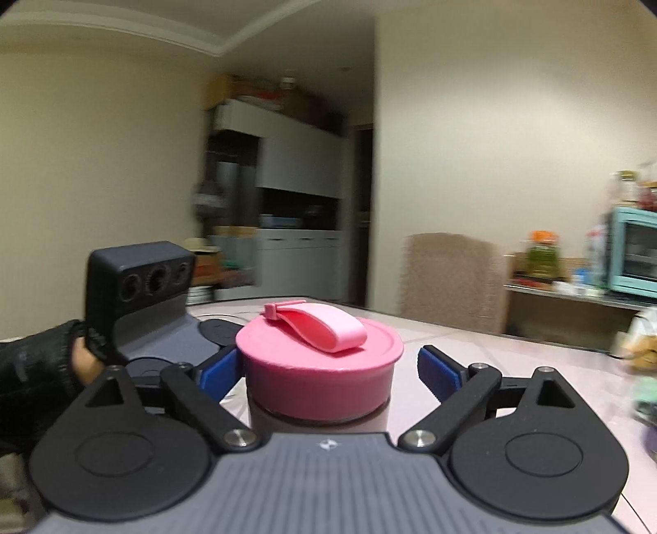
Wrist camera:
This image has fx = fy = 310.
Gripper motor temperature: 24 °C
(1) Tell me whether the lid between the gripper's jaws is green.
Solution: No, it's pink.
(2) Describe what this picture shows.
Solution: A gripper with black and blue jaws is around a pink-lidded container on a pale table, with a chair, white cabinets and a shelf of jars and a light blue appliance in the room behind.
(3) Work out how far point column 540, row 151 is from the cap located at column 320, row 370. Answer in m. Just the number.
Solution: 1.420
(4) Which is nearer to us in this shot, point column 94, row 181 or point column 196, row 325?
Solution: point column 196, row 325
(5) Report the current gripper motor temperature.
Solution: 24 °C
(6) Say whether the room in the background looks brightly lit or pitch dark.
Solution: Brightly lit
(7) Measure point column 94, row 181 to point column 276, row 188, straight line. Answer in m. Just the number.
Solution: 1.555
(8) I want to know how far the cap located at column 320, row 370 is from the camera. Answer in m. Just the number.
Solution: 0.108
